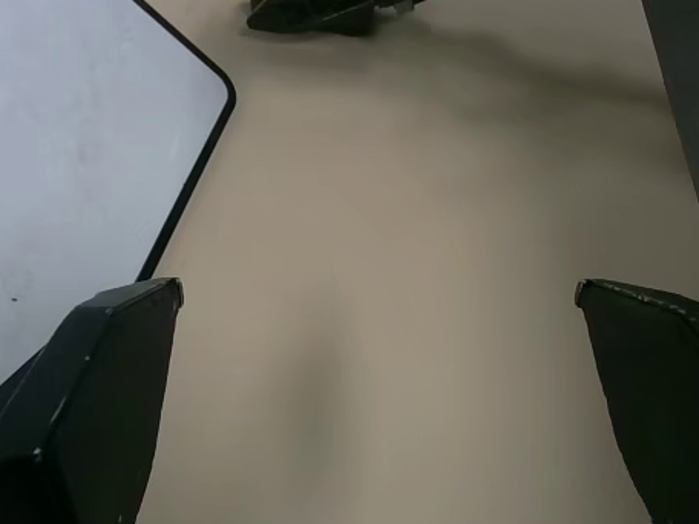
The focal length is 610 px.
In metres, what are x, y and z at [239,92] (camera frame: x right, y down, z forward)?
(-0.053, -0.082, 0.288)

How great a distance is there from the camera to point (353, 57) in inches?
12.37

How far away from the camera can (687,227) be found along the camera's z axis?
289mm

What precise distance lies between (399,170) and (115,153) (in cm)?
12.3

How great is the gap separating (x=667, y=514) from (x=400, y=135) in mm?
232

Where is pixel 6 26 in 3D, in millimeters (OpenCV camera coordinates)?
(-118, -81, 202)

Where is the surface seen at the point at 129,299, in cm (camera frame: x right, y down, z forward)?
(-3.0, 0.5, 8.1)

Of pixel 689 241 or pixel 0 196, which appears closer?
pixel 0 196

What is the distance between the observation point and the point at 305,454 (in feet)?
0.65

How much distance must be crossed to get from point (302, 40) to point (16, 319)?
20.8cm

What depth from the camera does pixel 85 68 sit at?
22.3 centimetres

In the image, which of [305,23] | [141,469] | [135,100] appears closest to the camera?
[141,469]

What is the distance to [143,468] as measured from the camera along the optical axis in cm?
8.2

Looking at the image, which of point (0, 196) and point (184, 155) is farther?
point (184, 155)

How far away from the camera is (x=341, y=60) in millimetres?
311

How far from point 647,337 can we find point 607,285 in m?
0.01

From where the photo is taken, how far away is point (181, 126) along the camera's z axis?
0.25 meters

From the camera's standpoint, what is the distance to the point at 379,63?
31.5cm

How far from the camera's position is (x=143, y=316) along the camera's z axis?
84mm

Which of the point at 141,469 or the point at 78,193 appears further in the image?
the point at 78,193

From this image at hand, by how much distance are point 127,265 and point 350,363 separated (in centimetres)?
8.7

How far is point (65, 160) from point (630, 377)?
0.623 ft

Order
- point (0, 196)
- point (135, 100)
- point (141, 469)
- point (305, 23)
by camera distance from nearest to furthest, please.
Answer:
point (141, 469) → point (0, 196) → point (135, 100) → point (305, 23)
